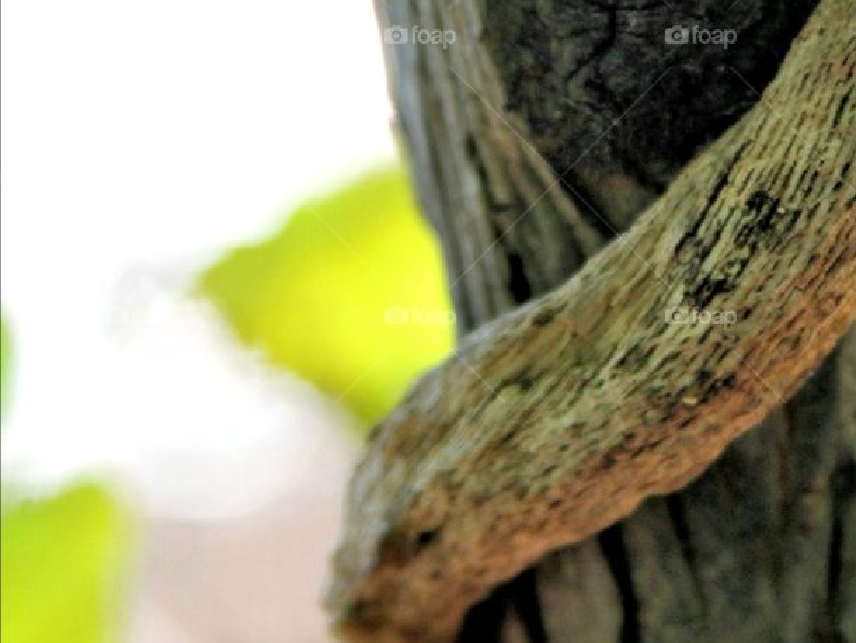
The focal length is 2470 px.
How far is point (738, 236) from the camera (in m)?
0.313
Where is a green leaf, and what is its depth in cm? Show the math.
Position in the image: (344, 295)
Edges: (201, 274), (451, 312)
Span in pixels = √((451 − 201)² + (312 − 274)²) = 253 px
Actual span ≈ 4.3 cm
Distance = focal length × actual span ÷ span in pixels = 2470 × 4.3 ÷ 253 = 42.0 cm
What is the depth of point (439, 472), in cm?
33.1
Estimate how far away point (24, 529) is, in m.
0.390
